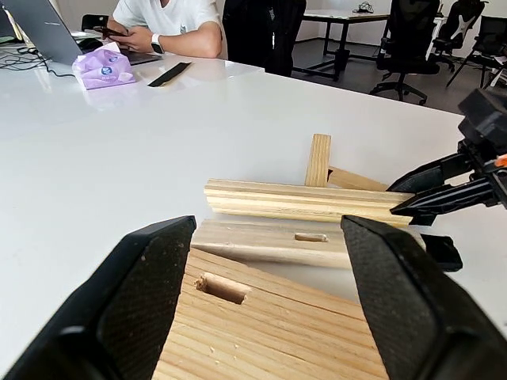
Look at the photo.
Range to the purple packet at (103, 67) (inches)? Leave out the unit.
22.3

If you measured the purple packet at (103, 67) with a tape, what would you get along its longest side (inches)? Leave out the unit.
4.8

